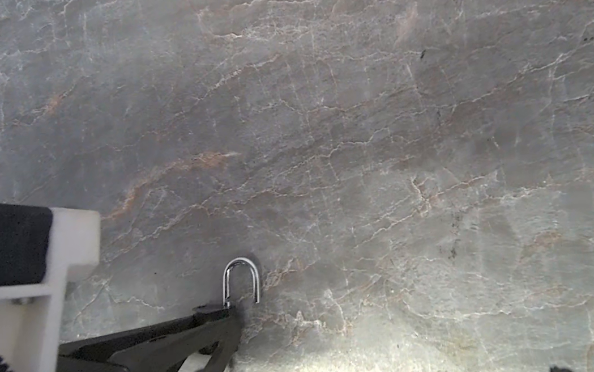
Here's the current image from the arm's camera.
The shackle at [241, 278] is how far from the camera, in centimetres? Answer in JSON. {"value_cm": 28.1}
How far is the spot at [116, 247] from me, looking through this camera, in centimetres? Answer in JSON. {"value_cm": 33.5}
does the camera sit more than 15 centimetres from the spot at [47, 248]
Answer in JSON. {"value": true}
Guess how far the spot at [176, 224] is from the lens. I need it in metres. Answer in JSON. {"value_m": 0.308}
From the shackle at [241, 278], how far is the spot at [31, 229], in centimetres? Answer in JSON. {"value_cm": 12.4}
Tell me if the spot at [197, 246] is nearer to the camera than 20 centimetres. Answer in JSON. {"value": false}
